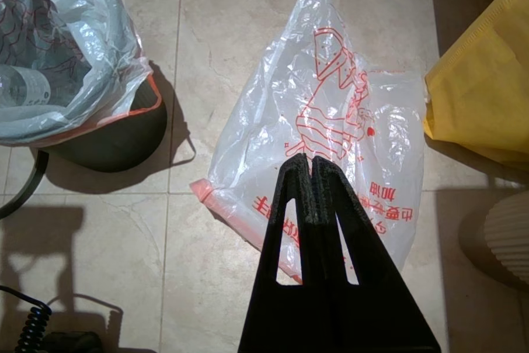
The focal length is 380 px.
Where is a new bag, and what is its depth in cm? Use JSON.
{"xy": [326, 106], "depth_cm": 63.1}
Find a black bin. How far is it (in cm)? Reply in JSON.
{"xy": [121, 141], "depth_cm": 57.7}
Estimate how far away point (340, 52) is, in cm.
61.7
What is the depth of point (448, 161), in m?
0.68
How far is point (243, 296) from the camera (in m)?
0.64
